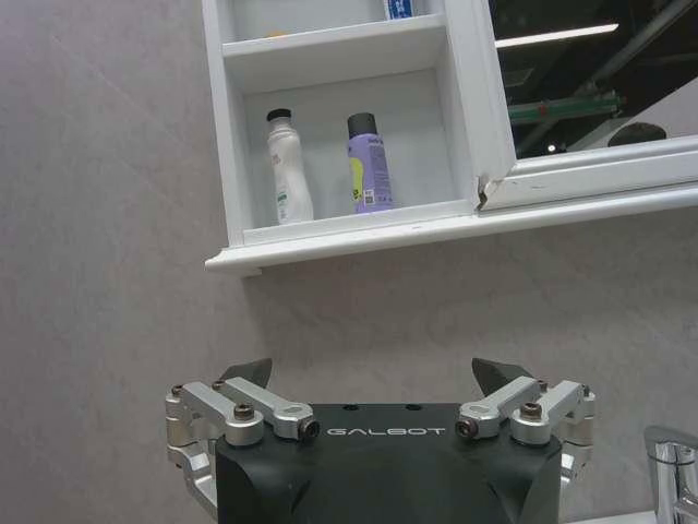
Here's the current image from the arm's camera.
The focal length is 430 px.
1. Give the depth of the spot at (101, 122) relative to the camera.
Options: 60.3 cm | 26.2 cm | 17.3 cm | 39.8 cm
60.3 cm
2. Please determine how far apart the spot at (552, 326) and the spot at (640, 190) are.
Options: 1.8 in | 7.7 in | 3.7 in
7.7 in
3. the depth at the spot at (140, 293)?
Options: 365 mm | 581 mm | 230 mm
581 mm
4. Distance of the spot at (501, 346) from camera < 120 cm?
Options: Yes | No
Yes
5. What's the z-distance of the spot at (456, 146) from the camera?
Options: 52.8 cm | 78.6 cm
52.8 cm
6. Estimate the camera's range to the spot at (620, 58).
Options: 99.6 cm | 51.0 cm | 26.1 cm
51.0 cm
